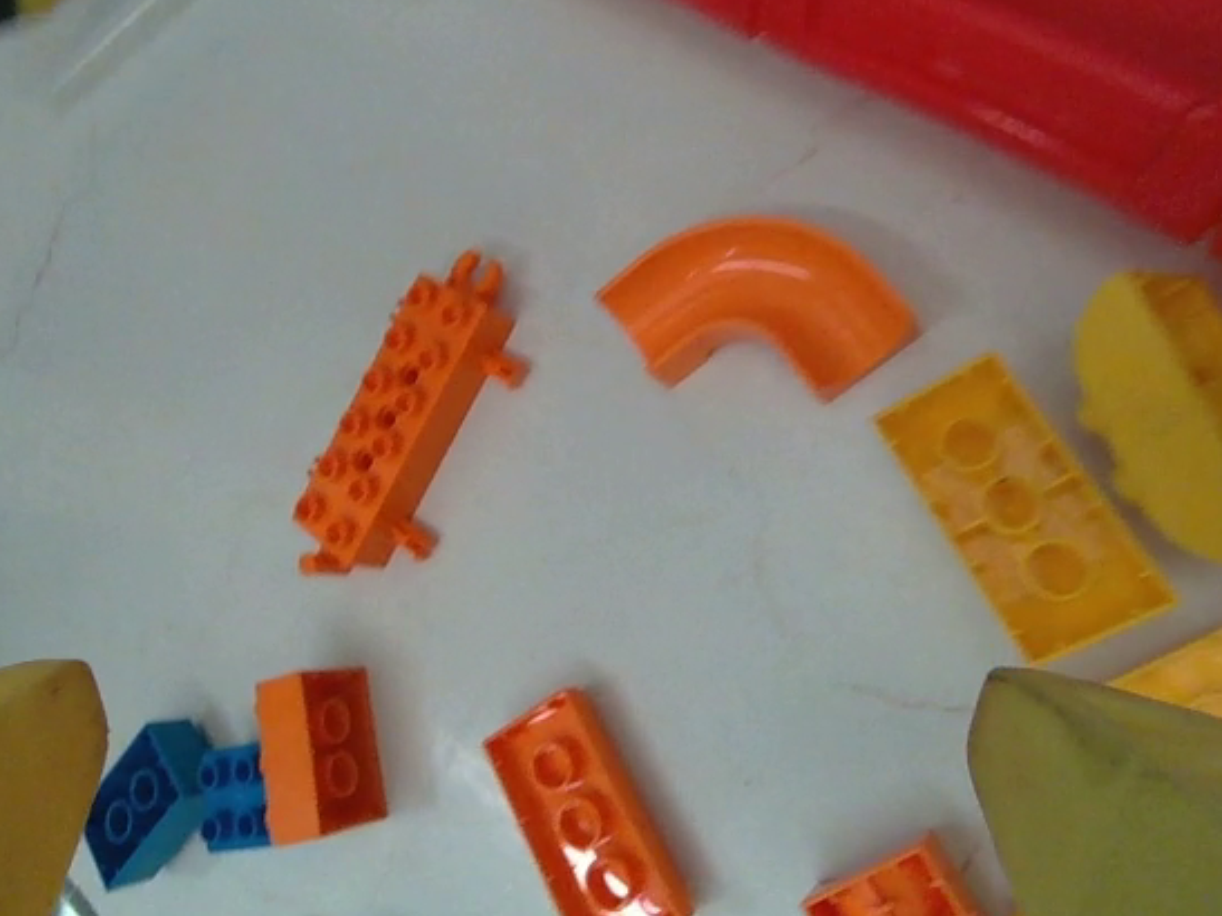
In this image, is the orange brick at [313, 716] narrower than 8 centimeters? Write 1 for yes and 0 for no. 1
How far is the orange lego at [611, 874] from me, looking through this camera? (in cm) Looks like 22.9 centimeters.
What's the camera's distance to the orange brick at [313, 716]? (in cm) Maybe 26.7 centimeters.
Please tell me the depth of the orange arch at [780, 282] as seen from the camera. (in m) Approximately 0.239 meters.
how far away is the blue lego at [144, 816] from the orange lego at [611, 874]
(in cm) Close to 16.8 centimeters.
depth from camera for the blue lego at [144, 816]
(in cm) About 29.7 centimeters.
